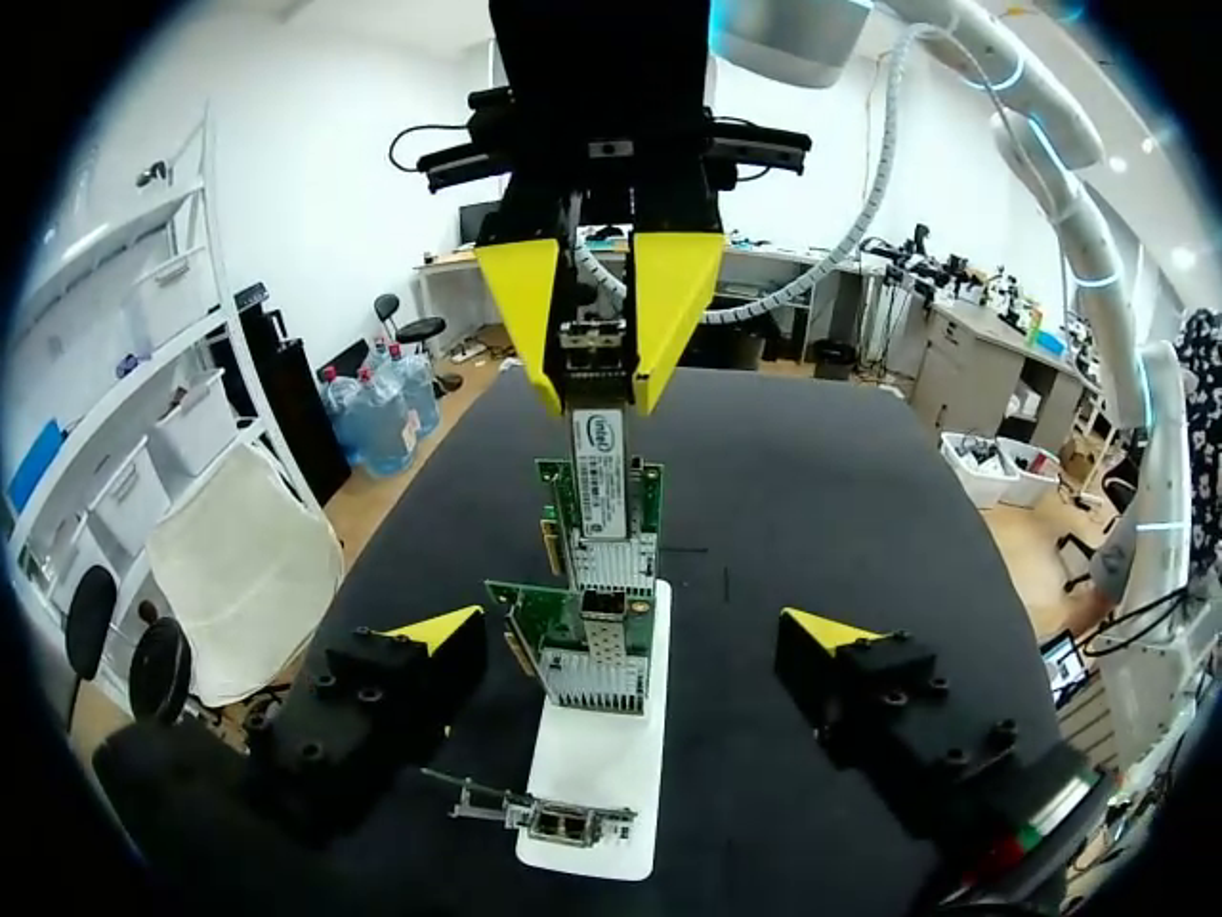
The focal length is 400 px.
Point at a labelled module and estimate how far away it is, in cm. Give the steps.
Location: (596, 455)
Edge pixels: (576, 476), (625, 474)
Size in pixels = sqrt((625 - 576)**2 + (476 - 474)**2) = 49 px
Actual size ~ 1.4 cm
Depth = focal length * actual size / size in pixels = 400 * 1.4 / 49 = 11.4 cm
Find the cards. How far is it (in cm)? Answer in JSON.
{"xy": [581, 648], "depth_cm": 16.4}
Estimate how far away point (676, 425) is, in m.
0.50
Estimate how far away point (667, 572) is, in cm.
32.8
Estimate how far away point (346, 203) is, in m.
1.47
